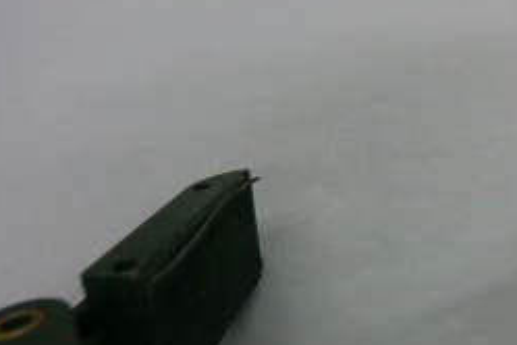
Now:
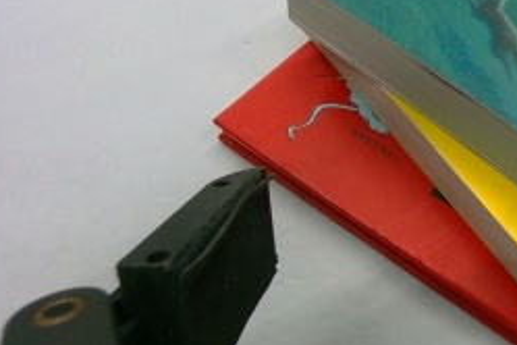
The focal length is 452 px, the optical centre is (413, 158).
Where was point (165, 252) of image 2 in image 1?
on the gripper
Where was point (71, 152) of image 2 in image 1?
[420, 45]
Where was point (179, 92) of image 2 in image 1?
out of view
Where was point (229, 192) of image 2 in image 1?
on the gripper
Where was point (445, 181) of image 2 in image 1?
out of view
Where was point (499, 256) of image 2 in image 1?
out of view
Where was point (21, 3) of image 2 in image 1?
out of view
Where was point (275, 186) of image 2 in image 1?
out of view
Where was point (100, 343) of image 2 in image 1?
on the gripper
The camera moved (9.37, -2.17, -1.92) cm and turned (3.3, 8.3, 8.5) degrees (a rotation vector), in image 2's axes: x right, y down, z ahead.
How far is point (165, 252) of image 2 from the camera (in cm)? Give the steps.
Match in image 1: it moves with the camera, so can't triangulate
Depth by eye ~ 6.5 cm
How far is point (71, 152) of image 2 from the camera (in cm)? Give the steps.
Match in image 1: (420, 45)
Lens distortion: small
Corrected for the turn = (420, 45) rotated by (-3.3, -8.3, -8.5) degrees = (340, 76)
Shift in x = 340 - 71 = 269 px
Pixels from centre = 340 - 413 = -73 px
Depth = (focal length * move right - pixels from centre * move ahead) / shift = (452 * 9.37 - (-73) * (-1.92)) / 269 = (4235.24 - 140.16) / 269 = 4095.08 / 269 = 15.2 cm
